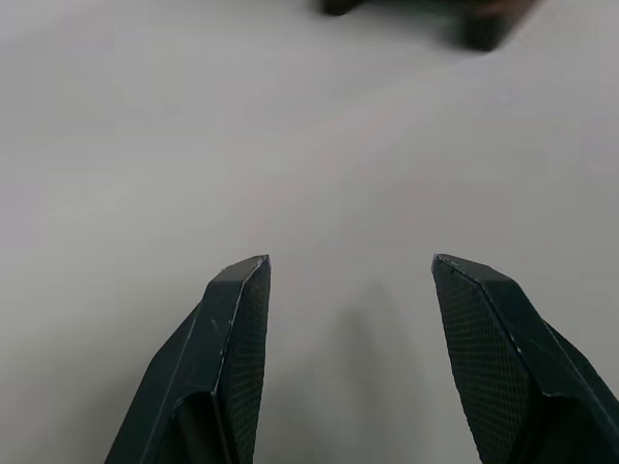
Query: how far the spot at <325, 462> from the spot at <456, 38>
[millimeters] Answer in JSON.
Result: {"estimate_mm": 224}
Query: How far into the scene is the spot at <491, 388>, counting from the camera, in millimeters? Answer in JSON.
Result: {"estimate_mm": 70}
Query: I want to know how far the spot at <313, 7> is from the camera. [millimeters] Answer in JSON.
Result: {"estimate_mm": 270}
Query: I'd like the distance from the camera to the spot at <218, 453>. [millimeters] Answer in JSON.
Result: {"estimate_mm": 62}
Query: Need to know the nearer one: the spot at <225, 314> or the spot at <325, 462>. Answer in JSON.
Result: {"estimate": "spot at <225, 314>"}
Query: The spot at <456, 38> is further than the spot at <479, 352> by how much, in millimeters? Answer in JSON.
Result: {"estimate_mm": 152}
Query: Estimate, in the real 3D scene, the distance from the spot at <491, 388> to the spot at <479, 352>. [millimeters] Answer in JSON.
Result: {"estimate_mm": 7}
